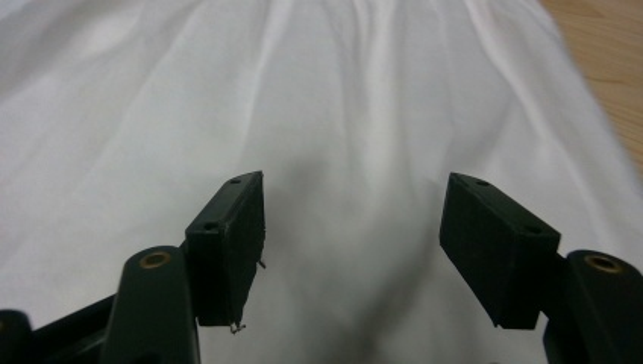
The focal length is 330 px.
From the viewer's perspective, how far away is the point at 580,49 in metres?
0.20

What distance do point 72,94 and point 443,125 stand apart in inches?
7.11

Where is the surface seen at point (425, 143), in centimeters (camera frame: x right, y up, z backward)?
(4.8, 1.8, -15.2)

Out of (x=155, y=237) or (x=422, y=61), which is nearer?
(x=155, y=237)

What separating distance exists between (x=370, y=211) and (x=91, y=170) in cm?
11.7

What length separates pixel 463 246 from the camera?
8.8 centimetres

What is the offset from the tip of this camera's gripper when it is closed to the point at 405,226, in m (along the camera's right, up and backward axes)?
(0.024, -0.011, -0.017)

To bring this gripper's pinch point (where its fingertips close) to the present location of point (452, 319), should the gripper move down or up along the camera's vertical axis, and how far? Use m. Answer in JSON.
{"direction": "down", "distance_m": 0.041}

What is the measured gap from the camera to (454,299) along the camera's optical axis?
0.12 metres

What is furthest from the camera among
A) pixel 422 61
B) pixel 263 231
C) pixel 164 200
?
pixel 422 61

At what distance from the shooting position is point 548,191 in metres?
0.14

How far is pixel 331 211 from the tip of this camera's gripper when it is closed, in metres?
0.02

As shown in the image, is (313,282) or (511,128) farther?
(511,128)

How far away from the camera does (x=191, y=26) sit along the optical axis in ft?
0.62

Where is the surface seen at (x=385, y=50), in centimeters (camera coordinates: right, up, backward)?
(3.6, 7.3, -18.4)

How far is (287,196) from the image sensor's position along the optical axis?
0.441ft

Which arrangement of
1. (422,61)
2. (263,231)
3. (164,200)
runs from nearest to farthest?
(263,231) → (164,200) → (422,61)

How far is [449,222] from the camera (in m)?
0.10

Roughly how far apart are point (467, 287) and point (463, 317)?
1.0 cm

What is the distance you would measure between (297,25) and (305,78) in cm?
4.5

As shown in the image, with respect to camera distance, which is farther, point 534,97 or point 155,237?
point 534,97

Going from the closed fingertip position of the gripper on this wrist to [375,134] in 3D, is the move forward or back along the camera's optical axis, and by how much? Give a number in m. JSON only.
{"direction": "forward", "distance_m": 0.041}

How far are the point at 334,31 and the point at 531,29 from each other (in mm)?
123

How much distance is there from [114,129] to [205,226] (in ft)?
0.37

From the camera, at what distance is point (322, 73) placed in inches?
6.80

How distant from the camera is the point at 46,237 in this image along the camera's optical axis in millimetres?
121

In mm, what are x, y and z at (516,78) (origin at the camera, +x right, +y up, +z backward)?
(106, 56, -178)
